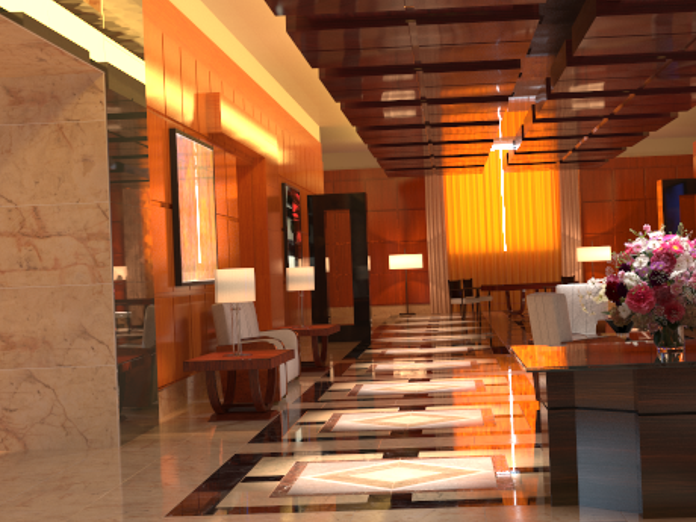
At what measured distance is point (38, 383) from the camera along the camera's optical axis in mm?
9892

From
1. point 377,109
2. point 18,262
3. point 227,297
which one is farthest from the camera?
point 377,109

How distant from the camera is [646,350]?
695 cm

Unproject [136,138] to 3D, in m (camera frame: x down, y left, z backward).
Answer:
(-0.98, 1.69, -10.79)

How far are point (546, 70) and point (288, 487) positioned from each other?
1410cm

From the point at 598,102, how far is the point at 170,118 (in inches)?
279

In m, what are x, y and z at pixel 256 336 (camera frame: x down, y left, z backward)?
(0.83, 1.00, -14.67)

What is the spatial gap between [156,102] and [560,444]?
6273 mm

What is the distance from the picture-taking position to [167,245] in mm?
12025

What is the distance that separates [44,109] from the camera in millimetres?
9897

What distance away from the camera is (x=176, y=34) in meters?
13.0

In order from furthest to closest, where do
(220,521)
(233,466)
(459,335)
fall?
(459,335), (233,466), (220,521)

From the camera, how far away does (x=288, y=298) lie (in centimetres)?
2080

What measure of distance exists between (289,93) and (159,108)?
34.4 ft

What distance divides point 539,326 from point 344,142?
20.7 metres

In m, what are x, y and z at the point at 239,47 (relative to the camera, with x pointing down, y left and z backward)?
(-2.72, 1.38, -17.18)

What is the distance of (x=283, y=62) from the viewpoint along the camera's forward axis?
19039 millimetres

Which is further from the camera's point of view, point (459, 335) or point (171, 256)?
point (459, 335)

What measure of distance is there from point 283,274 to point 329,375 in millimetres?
5055

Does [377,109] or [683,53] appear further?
[377,109]

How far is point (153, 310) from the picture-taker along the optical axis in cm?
1112

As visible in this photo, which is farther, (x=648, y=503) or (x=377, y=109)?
(x=377, y=109)

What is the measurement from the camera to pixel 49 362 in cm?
989
